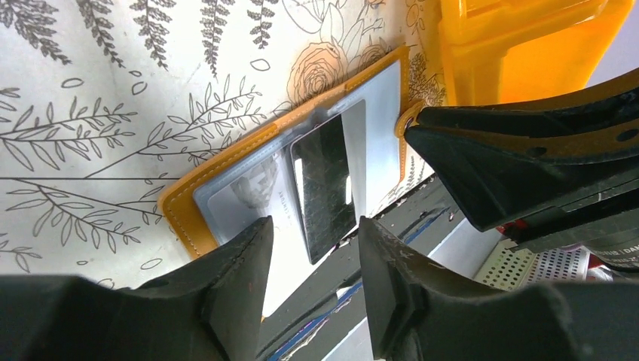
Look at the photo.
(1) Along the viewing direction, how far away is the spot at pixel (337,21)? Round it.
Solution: approximately 15 cm
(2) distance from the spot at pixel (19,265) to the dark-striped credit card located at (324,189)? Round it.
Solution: approximately 12 cm
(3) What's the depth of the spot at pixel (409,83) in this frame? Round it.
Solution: approximately 21 cm
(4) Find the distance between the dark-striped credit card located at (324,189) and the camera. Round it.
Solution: approximately 18 cm
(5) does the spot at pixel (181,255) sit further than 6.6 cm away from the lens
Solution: yes
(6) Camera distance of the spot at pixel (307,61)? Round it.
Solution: approximately 14 cm
